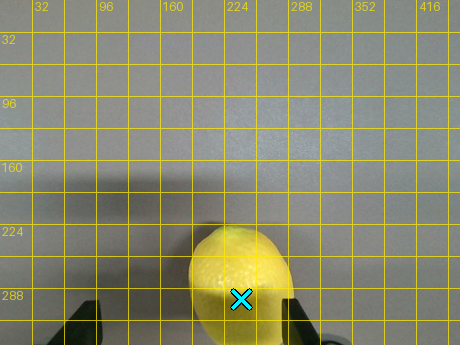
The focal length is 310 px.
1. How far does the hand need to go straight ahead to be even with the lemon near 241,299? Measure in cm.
0.6 cm
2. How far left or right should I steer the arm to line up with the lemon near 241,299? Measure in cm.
Right by 2.7 cm
